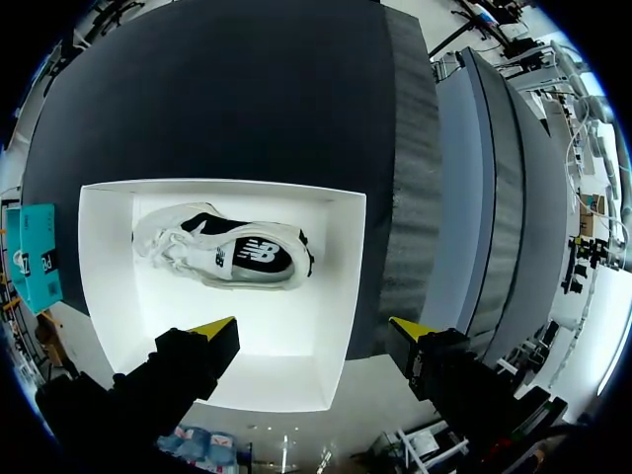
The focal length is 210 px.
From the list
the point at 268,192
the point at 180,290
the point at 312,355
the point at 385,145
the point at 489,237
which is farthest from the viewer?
the point at 489,237

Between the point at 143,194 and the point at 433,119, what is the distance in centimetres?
60.0

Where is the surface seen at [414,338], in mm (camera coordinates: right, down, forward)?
(44, 43, 78)

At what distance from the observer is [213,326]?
89mm

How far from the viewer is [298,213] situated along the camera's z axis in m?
0.329

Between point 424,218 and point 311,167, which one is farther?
point 424,218

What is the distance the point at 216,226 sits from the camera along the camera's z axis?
0.805 feet

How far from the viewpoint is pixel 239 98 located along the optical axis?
0.935 feet

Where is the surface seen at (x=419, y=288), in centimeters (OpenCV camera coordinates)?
(22.3, 9.9, 39.6)

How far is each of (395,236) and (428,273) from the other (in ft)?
0.401

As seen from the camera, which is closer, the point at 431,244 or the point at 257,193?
the point at 257,193

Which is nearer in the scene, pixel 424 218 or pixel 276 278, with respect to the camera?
pixel 276 278

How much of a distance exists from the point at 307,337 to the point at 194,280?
23.0 centimetres

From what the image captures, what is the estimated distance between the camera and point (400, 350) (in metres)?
0.088

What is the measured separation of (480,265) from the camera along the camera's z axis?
1.554 ft

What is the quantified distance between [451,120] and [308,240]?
546 mm

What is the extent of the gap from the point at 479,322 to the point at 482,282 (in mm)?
143

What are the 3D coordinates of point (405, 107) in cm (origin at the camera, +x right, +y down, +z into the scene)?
(18.8, -27.8, 33.4)

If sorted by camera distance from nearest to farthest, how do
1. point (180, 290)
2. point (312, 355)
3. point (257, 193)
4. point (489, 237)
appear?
point (257, 193) < point (180, 290) < point (312, 355) < point (489, 237)

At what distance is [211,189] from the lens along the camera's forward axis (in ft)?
0.802

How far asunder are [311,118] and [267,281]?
27.4cm

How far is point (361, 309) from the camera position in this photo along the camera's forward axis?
0.378 meters

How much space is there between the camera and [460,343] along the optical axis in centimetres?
6.2
